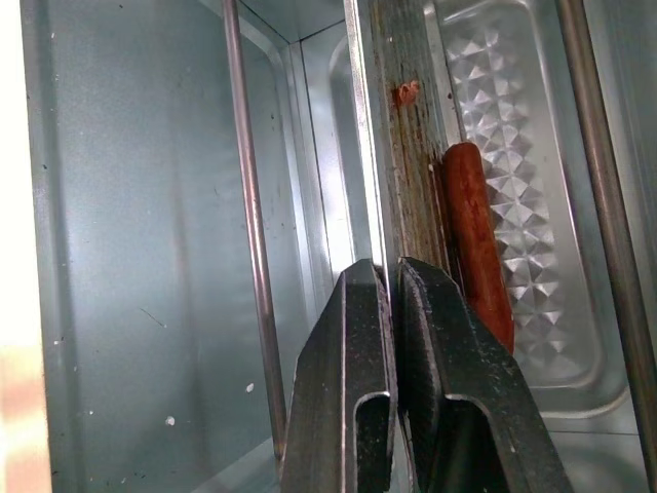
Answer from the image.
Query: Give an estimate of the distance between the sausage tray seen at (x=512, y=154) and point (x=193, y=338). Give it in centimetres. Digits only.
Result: 18.0
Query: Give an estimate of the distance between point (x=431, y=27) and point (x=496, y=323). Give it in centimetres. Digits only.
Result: 16.2
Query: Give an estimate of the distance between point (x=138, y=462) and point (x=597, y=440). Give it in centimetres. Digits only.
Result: 20.2
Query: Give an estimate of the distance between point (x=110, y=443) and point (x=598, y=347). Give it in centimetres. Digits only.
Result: 21.2
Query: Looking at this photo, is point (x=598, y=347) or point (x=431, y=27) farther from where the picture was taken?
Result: point (x=431, y=27)
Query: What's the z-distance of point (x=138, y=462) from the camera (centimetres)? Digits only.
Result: 14.4
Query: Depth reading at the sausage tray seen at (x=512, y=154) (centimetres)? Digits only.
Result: 20.6
